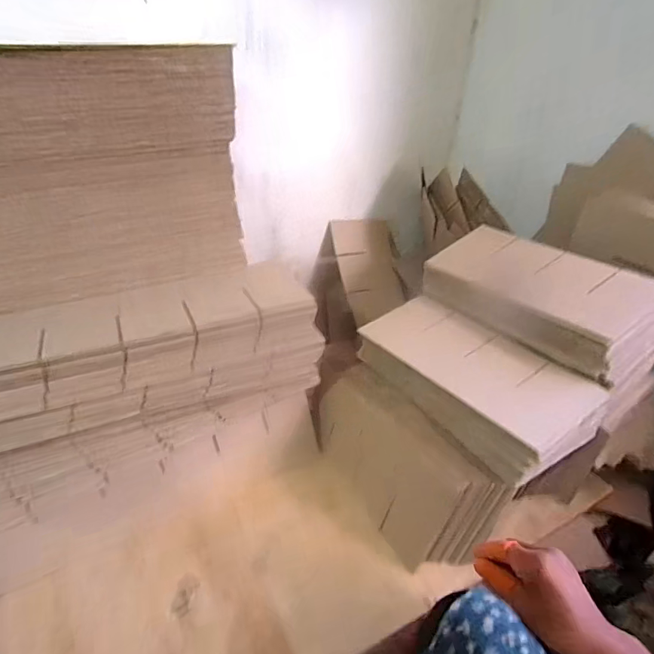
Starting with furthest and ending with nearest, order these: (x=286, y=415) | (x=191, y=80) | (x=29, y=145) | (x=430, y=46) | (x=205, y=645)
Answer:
(x=430, y=46), (x=286, y=415), (x=191, y=80), (x=29, y=145), (x=205, y=645)

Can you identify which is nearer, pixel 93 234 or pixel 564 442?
pixel 564 442

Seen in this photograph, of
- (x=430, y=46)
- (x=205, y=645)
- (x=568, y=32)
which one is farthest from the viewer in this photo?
(x=430, y=46)

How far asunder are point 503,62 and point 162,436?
1.006 metres

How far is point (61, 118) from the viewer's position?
1.898 feet

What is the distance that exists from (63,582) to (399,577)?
0.496 m

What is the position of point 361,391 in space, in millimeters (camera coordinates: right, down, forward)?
(62, 123, 758)

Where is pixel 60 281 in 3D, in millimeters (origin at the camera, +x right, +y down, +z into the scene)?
(-420, -66, 653)

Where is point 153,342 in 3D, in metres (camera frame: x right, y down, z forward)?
(-0.242, 0.025, 0.573)

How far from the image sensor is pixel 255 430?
2.475ft

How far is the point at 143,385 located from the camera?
0.588m

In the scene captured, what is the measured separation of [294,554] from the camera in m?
0.630

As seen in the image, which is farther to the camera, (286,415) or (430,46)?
(430,46)

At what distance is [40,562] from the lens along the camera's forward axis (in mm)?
566

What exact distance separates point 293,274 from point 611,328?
0.681 metres

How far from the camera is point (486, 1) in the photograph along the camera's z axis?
0.967m

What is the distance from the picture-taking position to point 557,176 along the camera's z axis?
91.3 cm

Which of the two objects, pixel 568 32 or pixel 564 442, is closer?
pixel 564 442

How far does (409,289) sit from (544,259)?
399mm

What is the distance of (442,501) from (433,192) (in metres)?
0.682

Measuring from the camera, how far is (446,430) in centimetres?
63.1

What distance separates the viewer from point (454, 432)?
0.620 meters

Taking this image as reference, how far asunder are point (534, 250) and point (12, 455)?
0.912 meters
